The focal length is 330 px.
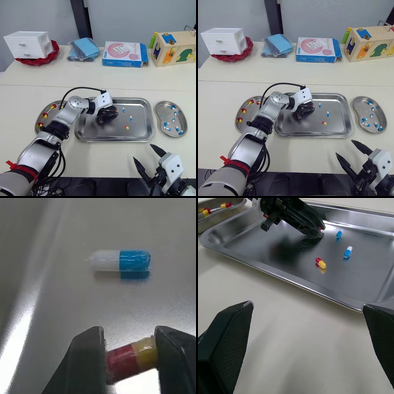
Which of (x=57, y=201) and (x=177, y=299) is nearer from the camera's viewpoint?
(x=177, y=299)

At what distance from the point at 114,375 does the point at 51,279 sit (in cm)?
4.4

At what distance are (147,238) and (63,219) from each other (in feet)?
0.118

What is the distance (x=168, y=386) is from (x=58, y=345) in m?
0.040

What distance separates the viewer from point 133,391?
3.82 inches

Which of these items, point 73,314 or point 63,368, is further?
point 73,314

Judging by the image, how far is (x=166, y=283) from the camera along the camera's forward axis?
0.115 meters

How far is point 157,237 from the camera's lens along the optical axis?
0.126m

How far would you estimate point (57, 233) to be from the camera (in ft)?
0.440

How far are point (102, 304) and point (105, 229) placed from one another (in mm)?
34

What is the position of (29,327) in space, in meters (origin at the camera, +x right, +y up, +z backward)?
(-0.023, -0.011, -0.114)

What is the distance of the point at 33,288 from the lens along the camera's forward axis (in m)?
0.122

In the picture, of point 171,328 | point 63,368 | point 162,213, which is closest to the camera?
point 63,368

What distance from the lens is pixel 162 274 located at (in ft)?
0.384

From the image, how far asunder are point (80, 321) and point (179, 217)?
57 mm

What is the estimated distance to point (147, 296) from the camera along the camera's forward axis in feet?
0.373

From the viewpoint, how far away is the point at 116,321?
0.110m

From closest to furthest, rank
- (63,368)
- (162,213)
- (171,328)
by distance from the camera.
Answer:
(63,368) < (171,328) < (162,213)

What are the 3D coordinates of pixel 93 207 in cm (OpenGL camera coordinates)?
(-0.2, 3.7, -13.9)

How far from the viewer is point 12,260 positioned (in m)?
0.121

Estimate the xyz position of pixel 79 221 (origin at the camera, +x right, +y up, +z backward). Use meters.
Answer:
(-0.007, 0.030, -0.136)

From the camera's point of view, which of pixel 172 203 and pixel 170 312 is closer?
pixel 170 312
